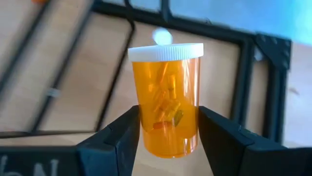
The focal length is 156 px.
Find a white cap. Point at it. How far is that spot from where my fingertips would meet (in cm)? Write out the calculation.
Where the fingertips would meet: at (170, 113), depth ≈ 10.9 cm
White cap: at (166, 53), depth ≈ 8.0 cm
Forward = object depth - fingertip depth = 8.0 - 10.9 = -2.9 cm
Right of the fingertips ≈ -0.4 cm
Down from the fingertips ≈ -3.6 cm
Straight-line distance = √(forward² + right² + down²) = √((-2.9)² + (-0.4)² + (-3.6)²) = 4.6 cm
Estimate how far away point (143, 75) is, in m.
0.091
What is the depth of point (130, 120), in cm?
7.9
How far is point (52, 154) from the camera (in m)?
0.033
